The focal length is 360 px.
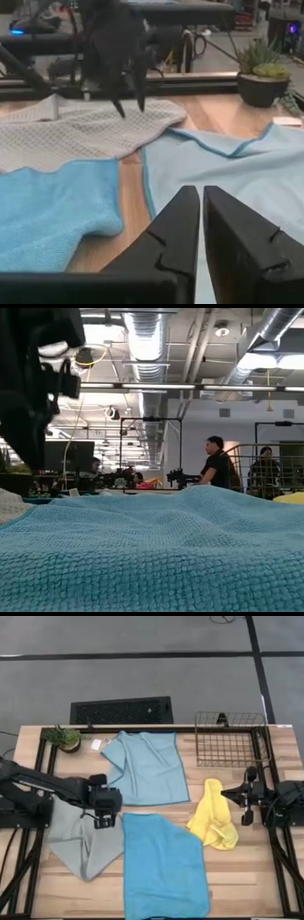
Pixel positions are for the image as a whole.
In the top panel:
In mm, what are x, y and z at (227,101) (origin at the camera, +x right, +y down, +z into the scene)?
(157, -106, 740)

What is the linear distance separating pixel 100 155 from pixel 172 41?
0.186m

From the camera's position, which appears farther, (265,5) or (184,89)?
(265,5)

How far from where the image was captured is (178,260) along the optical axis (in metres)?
0.063

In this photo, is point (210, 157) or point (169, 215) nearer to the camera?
point (169, 215)

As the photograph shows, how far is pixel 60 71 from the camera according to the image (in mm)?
456

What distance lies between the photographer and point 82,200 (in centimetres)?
38.8

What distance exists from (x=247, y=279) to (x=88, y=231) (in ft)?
0.923

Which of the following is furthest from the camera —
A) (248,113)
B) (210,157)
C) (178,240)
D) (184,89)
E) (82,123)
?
(184,89)

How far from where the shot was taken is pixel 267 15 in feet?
13.233

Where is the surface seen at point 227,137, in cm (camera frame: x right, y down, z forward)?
(11.8, -2.3, 55.8)

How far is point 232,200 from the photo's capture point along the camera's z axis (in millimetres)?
93

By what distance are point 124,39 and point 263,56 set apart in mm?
391

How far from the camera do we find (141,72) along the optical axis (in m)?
0.472

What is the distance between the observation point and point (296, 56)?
440.7 centimetres

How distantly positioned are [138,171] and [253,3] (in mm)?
4005

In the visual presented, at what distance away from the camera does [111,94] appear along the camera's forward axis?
48.5cm

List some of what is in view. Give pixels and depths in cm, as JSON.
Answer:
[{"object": "grey-green towel", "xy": [64, 134], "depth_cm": 55.1}]
